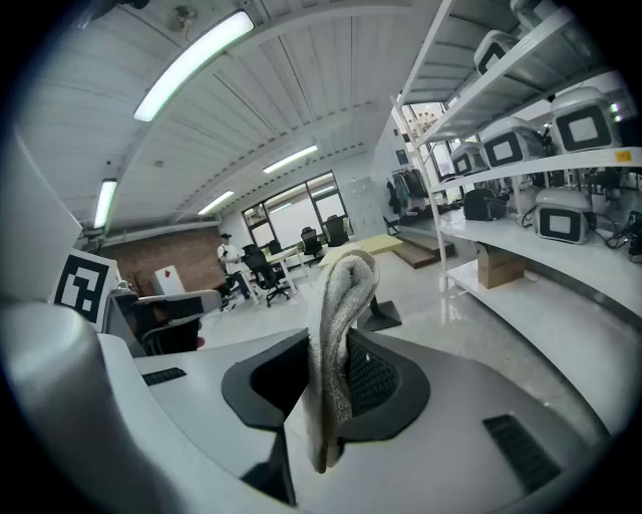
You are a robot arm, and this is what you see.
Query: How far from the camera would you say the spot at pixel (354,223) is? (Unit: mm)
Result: 4049 mm.
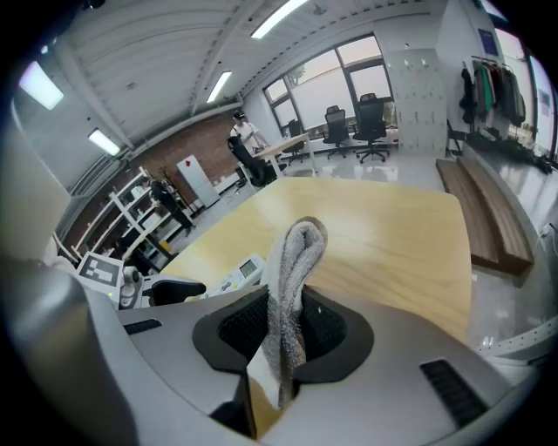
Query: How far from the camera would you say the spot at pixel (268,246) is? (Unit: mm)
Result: 262 mm.
